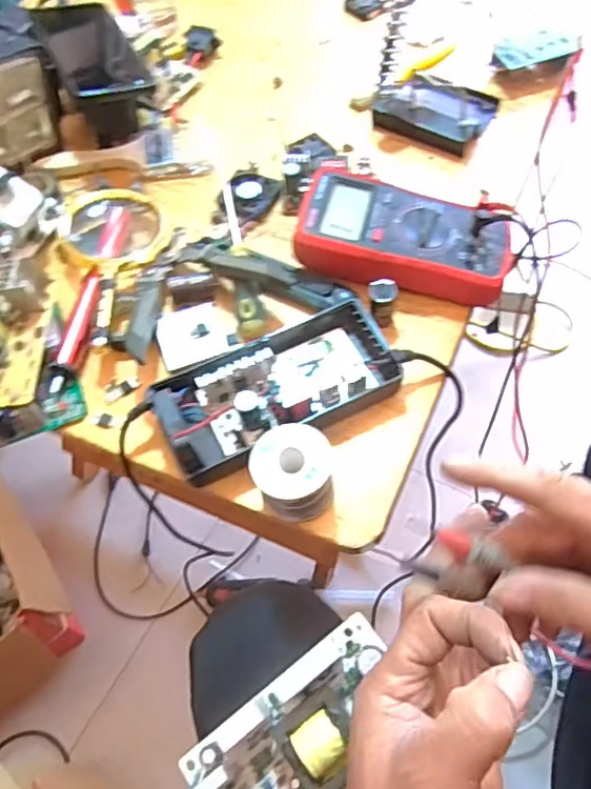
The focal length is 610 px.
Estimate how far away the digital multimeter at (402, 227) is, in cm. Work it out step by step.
Edges: (297, 209), (507, 273)
Actual size ≈ 19.1 cm
Size in the image = sqrt((507 - 297)^2 + (273 - 209)^2) = 220 px
Depth = focal length * actual size / size in the image = 610 * 19.1 / 220 = 53.0 cm
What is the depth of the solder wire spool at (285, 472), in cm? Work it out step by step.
Edges: (292, 423), (292, 520)
Actual size ≈ 6.8 cm
Size in the image = 520 - 423 = 97 px
Depth = focal length * actual size / size in the image = 610 * 6.8 / 97 = 42.8 cm
